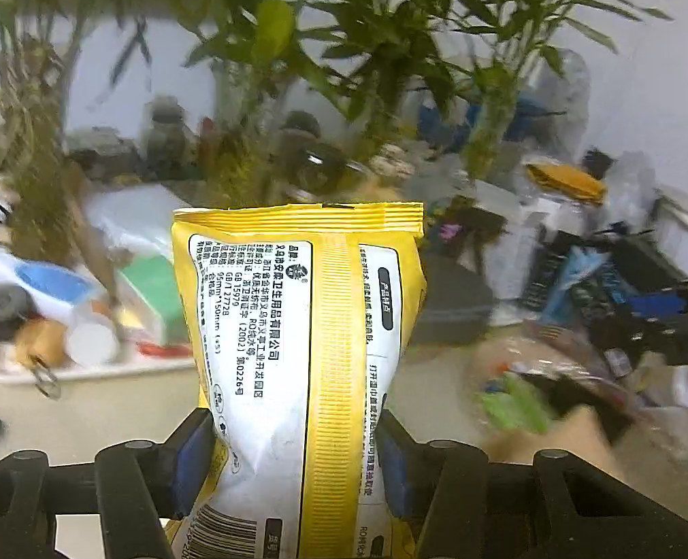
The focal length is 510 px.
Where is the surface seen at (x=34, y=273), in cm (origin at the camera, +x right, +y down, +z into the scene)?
(-36.4, -1.1, 51.6)

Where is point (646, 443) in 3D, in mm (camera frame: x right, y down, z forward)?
(471, 240, 644)

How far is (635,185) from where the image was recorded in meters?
0.952

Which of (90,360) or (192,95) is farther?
(192,95)

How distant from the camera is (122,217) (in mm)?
597

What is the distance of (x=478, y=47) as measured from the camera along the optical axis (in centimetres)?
121.8

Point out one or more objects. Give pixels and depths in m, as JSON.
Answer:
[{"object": "yellow packet", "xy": [297, 368], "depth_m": 0.129}]

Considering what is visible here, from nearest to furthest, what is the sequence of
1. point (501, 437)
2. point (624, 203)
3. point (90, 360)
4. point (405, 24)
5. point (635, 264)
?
point (501, 437)
point (90, 360)
point (405, 24)
point (635, 264)
point (624, 203)

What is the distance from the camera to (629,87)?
129.7cm

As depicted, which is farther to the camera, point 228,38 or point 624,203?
point 624,203

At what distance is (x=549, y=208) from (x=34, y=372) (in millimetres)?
829

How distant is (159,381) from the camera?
50.7cm

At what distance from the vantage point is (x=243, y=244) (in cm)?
14.1

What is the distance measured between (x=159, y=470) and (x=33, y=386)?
1.470 ft

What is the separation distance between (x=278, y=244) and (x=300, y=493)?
0.224ft

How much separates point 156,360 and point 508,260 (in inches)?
22.46

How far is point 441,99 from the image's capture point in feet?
2.479

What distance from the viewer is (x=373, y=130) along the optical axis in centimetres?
73.4
